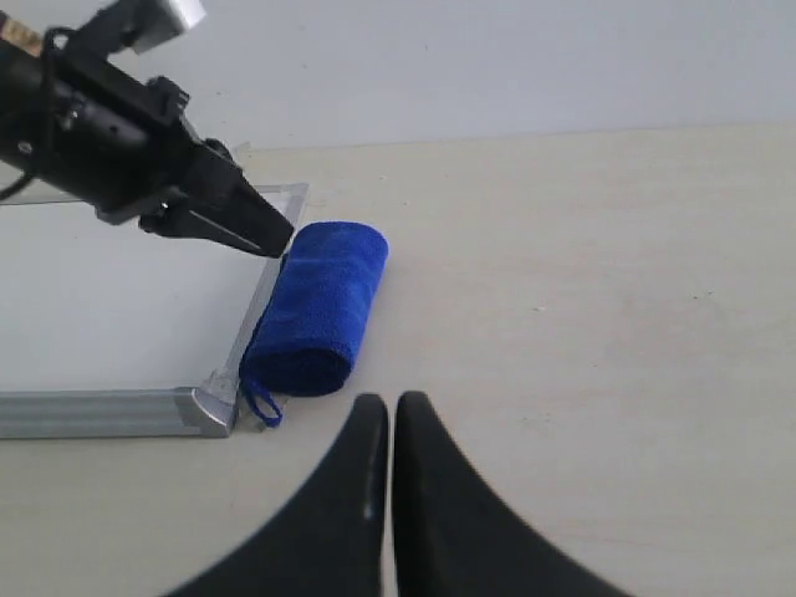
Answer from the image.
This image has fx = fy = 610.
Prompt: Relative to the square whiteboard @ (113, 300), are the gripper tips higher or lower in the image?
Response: lower

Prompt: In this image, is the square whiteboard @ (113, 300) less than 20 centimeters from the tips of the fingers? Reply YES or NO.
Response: NO

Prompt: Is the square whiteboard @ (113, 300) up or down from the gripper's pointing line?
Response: down

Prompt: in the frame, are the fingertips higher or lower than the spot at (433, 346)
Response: lower

